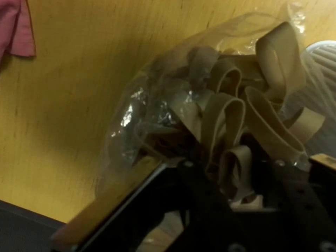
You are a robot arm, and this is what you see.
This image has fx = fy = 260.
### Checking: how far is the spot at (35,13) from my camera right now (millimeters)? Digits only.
300

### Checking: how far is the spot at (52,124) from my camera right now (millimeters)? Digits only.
351

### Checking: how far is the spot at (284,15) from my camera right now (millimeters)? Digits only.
247

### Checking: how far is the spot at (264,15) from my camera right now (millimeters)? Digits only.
252

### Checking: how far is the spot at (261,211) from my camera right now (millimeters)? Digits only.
92

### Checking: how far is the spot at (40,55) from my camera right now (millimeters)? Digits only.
318

